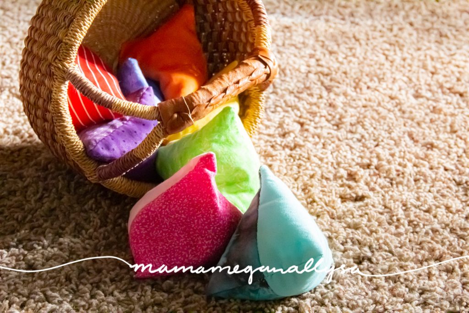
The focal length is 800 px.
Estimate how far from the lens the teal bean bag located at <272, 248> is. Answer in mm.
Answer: 657mm
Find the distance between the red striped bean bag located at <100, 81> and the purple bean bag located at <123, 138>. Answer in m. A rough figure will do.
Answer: 0.07m
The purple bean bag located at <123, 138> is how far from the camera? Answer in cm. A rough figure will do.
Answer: 73cm
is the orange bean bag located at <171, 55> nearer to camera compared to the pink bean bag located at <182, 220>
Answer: no
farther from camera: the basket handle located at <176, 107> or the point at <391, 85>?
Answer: the point at <391, 85>
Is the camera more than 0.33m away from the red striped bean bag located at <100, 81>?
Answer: yes
